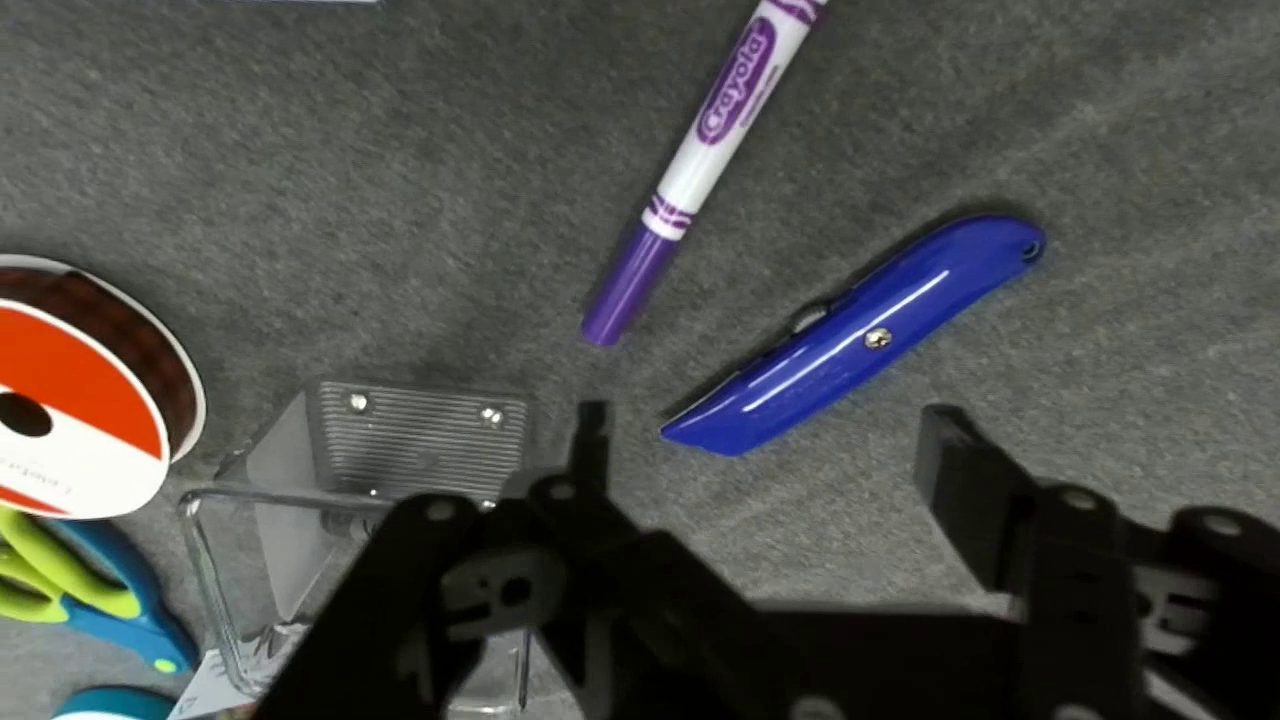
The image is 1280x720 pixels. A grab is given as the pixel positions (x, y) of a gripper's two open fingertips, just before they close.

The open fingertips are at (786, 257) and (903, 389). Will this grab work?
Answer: Yes

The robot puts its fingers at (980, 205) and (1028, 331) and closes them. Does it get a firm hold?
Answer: No

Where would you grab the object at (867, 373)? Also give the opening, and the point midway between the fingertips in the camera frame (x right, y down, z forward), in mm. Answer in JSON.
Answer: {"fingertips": [[788, 288], [875, 381]], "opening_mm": 53, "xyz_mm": [68, -9, 260]}

